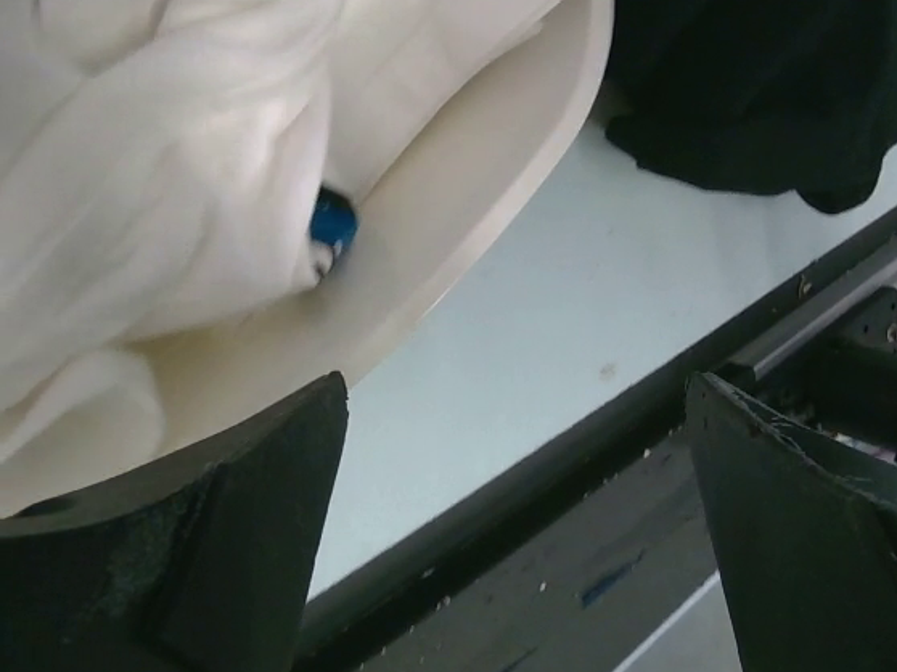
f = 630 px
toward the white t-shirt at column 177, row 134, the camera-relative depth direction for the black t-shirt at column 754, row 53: closer
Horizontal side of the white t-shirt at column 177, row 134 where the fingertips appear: right
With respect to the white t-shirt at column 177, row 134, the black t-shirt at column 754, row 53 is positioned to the right in the frame.
